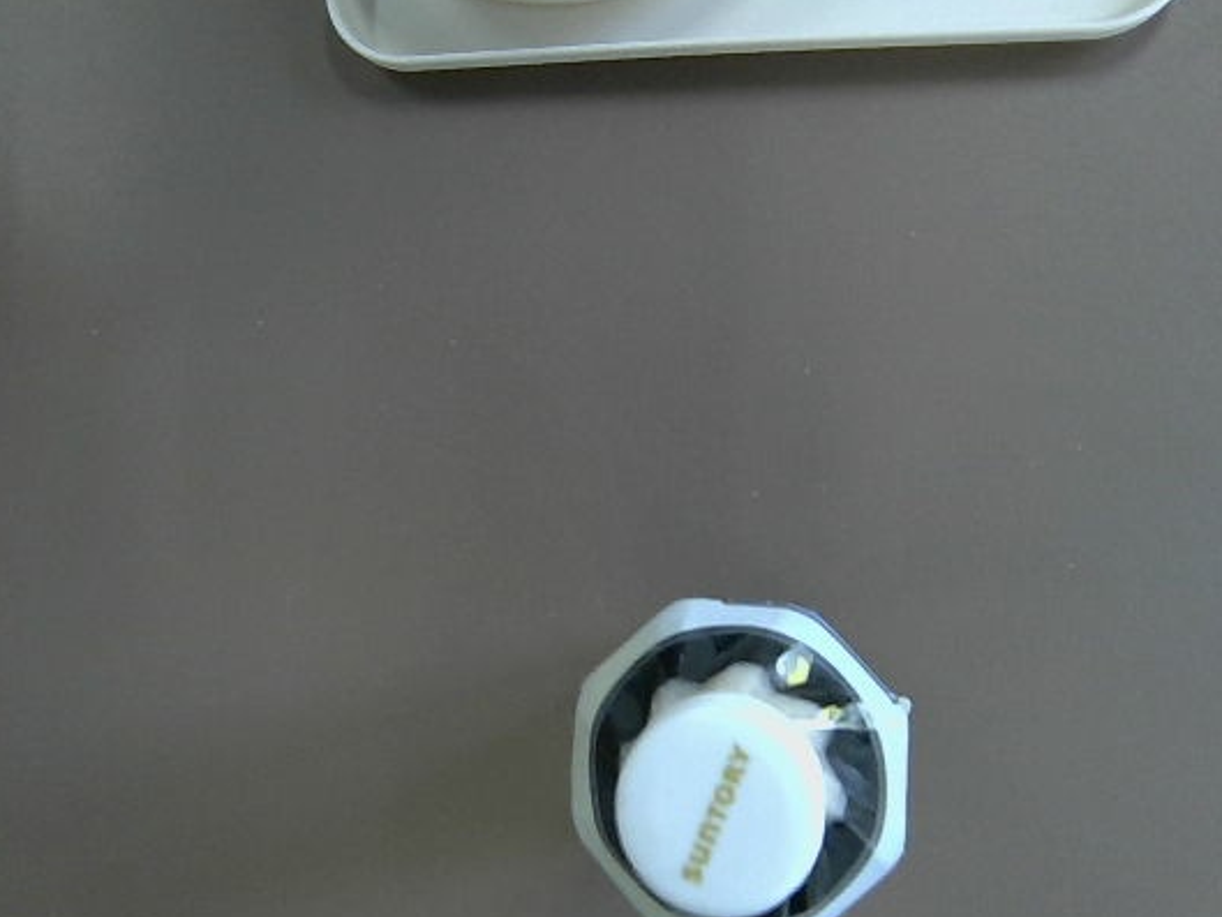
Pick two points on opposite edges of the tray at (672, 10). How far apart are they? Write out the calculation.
Actual size: about 29.2 cm
Endpoints: (329, 10), (1158, 10)
Size in pixels = 1158 - 329 = 829 px
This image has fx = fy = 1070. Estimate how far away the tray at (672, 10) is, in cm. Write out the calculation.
Distance from the camera = focal length * actual size / size in pixels = 1070 * 29.2 / 829 = 37.7 cm
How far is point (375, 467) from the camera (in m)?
0.388
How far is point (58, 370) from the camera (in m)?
0.416
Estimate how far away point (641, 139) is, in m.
0.385
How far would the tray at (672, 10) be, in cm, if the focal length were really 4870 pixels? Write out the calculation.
Distance from the camera = focal length * actual size / size in pixels = 4870 * 29.2 / 829 = 171.5 cm
